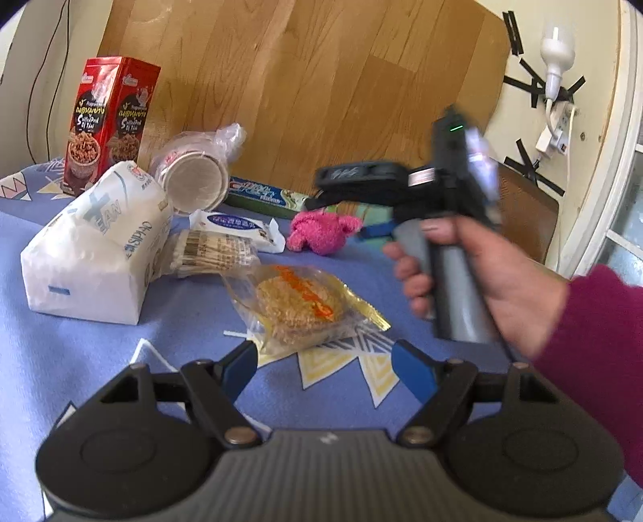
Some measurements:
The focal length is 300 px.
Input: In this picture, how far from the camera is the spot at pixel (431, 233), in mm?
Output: 208 millimetres
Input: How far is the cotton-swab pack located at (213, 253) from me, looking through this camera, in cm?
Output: 23.8 centimetres
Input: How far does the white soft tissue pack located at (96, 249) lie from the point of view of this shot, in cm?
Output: 13.8 centimetres
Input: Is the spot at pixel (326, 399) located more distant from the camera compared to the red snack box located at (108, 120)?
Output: no
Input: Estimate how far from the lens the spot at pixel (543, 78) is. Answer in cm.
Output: 44.1 centimetres
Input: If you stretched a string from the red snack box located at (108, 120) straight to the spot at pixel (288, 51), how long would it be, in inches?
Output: 12.5 inches
